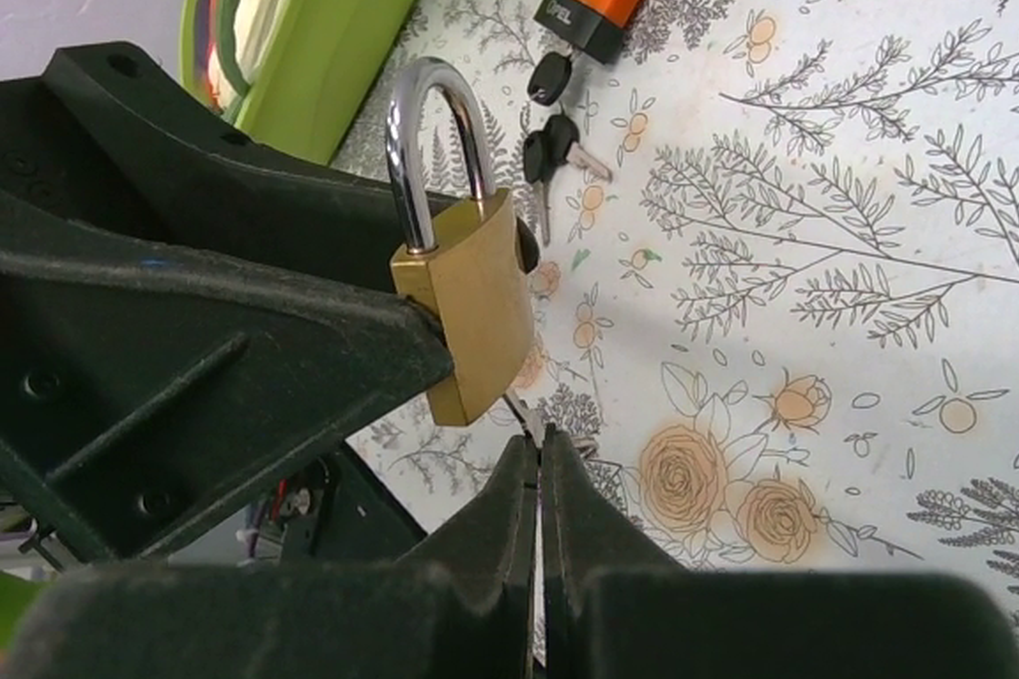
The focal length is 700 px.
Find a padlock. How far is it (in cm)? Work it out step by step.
Location: (455, 267)
Endpoints: (421, 58), (483, 412)
Span in pixels = √((483 − 421)² + (412 − 58)²) = 359 px
Actual span ≈ 5.9 cm
Depth = focal length × actual span / span in pixels = 700 × 5.9 / 359 = 11.5 cm
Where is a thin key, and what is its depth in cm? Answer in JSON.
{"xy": [561, 131], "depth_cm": 31.8}
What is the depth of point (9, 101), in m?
0.153
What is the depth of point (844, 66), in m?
0.223
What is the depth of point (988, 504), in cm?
18.1
